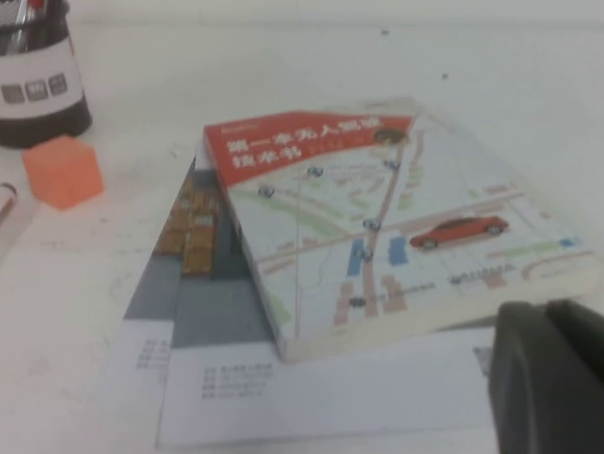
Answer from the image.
* **the map book located at <383, 218> camera depth (metres):** 0.38
* **camera range gap the point at <33, 273> over the point at <602, 428> (metres):** 0.30
* **Distance (the point at <386, 261>, the map book located at <383, 218>) (metres):** 0.04
* **the point at <462, 407> vs the point at <218, 242> nearer:** point at <462, 407>
